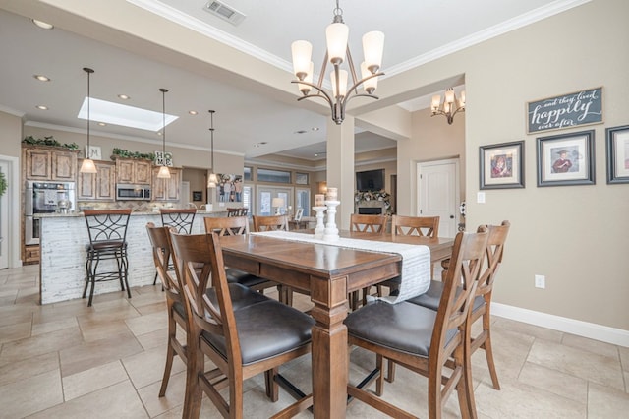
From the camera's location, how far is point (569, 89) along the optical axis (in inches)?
94.8

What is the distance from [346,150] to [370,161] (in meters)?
5.66

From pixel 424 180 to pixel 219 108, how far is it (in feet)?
13.7

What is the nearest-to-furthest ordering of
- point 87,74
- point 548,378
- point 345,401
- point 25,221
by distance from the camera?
point 345,401
point 548,378
point 87,74
point 25,221

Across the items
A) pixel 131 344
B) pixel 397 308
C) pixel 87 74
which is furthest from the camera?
pixel 87 74

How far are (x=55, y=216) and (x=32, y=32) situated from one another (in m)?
1.85

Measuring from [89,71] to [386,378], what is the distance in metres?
4.59

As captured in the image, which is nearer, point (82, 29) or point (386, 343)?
point (386, 343)

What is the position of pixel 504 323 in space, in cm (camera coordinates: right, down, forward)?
(176, 105, 256)

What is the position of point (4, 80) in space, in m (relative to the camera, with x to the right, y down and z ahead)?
(-4.15, -1.73, 3.70)

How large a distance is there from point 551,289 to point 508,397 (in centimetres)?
147

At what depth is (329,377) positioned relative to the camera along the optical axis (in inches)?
40.3

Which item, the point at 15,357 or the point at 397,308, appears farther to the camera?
the point at 15,357

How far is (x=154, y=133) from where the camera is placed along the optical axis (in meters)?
6.30

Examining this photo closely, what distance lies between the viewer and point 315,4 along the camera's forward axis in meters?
2.41

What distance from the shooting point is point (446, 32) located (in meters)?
2.85

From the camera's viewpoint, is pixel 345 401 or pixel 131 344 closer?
pixel 345 401

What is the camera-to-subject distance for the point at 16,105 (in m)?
4.55

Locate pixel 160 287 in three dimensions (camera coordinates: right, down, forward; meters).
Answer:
(-2.01, 1.02, 3.62)

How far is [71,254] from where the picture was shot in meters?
3.19

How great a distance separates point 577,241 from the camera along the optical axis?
237 centimetres

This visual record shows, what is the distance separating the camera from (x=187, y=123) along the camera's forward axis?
564cm

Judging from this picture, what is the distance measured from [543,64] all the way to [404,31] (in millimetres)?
1314
